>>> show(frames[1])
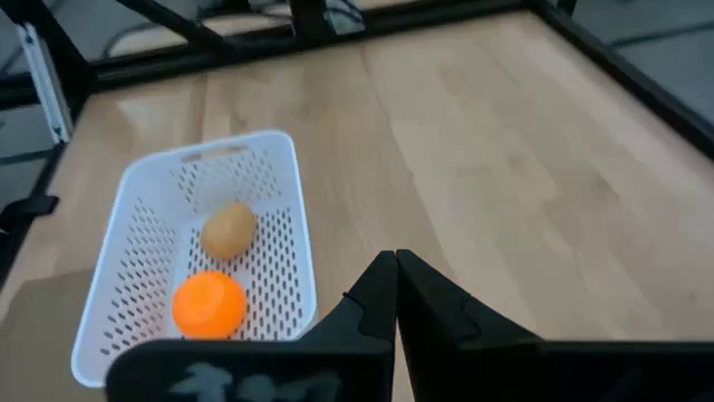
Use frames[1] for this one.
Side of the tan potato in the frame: left.
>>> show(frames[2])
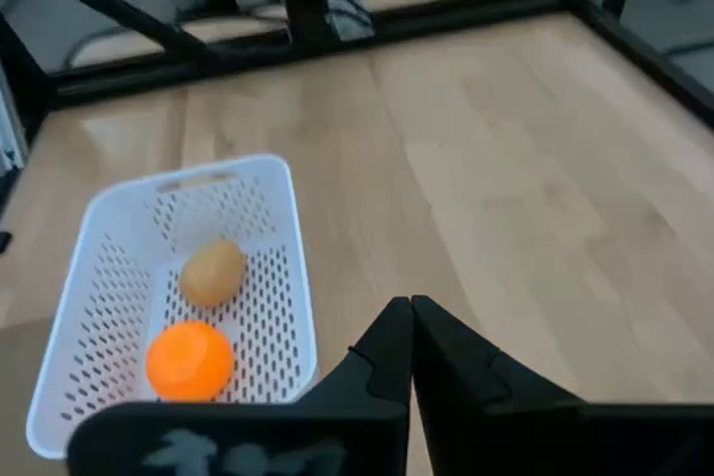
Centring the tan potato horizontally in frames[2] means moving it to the right.
